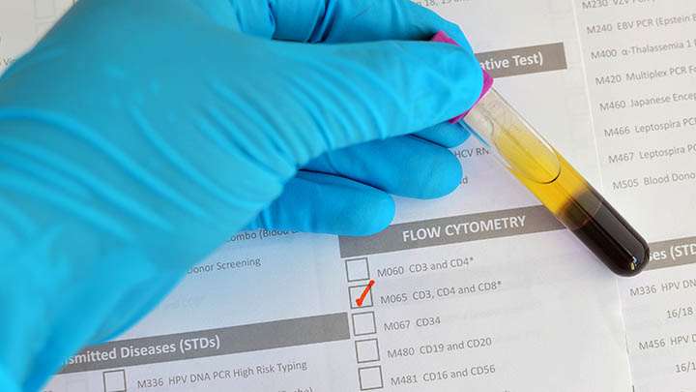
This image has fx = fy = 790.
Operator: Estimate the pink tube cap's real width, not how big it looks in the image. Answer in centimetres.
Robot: 1.4
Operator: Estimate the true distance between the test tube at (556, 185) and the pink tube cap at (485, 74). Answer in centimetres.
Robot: 3.2
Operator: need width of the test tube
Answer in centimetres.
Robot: 1.1
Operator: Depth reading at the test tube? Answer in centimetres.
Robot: 19.4
